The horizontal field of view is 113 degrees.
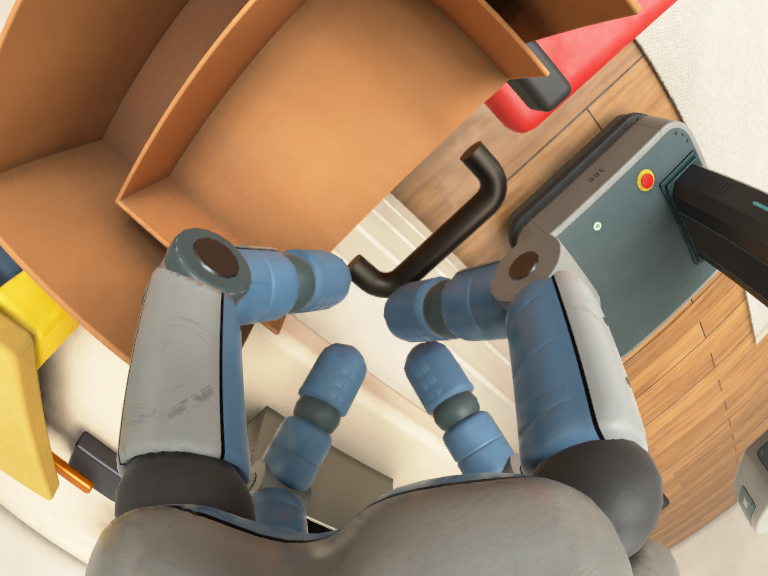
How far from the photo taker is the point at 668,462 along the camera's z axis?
1583 mm

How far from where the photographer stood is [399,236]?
25.34 inches

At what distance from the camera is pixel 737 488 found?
0.328 metres

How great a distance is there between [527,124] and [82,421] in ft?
1.846

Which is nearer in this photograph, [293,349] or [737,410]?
[293,349]

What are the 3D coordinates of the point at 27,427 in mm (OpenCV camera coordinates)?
(-200, 78, 144)

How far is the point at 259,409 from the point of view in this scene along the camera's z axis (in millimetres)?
228

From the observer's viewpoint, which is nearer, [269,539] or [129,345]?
[269,539]

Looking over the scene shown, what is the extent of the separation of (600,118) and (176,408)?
42.93 inches

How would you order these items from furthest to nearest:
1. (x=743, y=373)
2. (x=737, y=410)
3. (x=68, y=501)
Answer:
(x=737, y=410), (x=743, y=373), (x=68, y=501)

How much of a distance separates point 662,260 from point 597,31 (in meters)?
0.612

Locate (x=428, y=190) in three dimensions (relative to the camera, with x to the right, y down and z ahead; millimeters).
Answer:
(110, -242, 943)

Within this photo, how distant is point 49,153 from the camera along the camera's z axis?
0.364ft

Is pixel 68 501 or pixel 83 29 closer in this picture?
pixel 83 29

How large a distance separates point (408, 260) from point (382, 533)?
0.118m

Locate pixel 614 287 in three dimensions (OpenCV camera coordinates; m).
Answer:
(0.530, -0.001, 0.789)

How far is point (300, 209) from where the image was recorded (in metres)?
0.158

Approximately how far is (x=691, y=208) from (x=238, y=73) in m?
0.844

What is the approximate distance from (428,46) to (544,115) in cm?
37.0

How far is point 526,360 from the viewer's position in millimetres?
67

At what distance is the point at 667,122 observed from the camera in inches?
24.21

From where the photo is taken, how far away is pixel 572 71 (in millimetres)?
389

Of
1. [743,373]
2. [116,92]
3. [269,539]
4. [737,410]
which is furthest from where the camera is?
[737,410]
